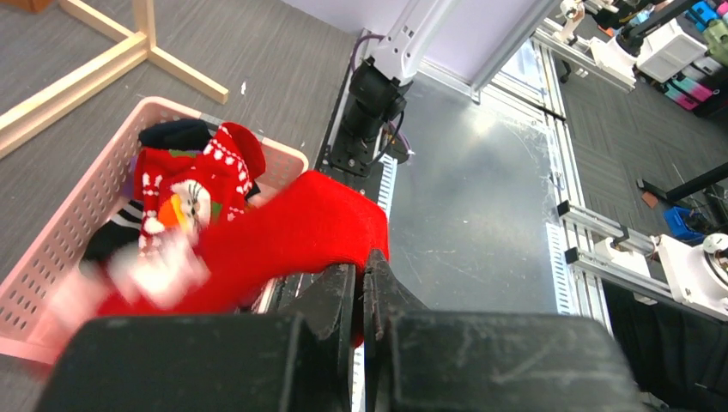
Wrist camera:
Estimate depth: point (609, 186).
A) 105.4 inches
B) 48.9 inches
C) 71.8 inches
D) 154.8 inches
A) 105.4 inches

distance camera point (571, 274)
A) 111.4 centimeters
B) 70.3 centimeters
B) 70.3 centimeters

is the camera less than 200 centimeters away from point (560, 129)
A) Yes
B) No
A) Yes

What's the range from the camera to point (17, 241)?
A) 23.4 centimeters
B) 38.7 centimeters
B) 38.7 centimeters

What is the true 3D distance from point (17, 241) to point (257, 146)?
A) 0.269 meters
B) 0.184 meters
A) 0.269 meters

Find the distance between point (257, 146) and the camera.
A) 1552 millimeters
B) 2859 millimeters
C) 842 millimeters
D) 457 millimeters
D) 457 millimeters

